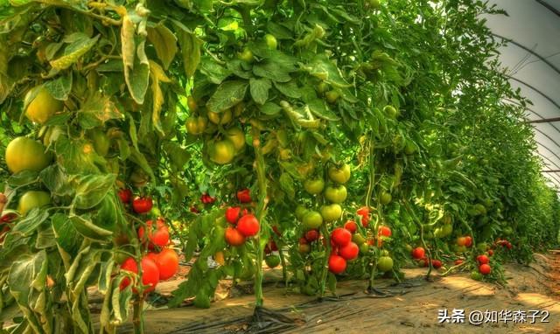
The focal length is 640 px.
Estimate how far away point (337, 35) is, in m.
1.807
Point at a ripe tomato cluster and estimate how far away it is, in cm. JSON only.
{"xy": [241, 221], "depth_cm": 166.0}
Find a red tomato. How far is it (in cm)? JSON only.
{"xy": [145, 273], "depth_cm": 112.9}
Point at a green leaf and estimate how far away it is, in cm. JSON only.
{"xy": [134, 60], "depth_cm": 97.2}
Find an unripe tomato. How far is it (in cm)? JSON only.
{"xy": [26, 156], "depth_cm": 102.3}
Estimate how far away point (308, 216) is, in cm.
201.2
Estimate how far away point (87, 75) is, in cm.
104.3
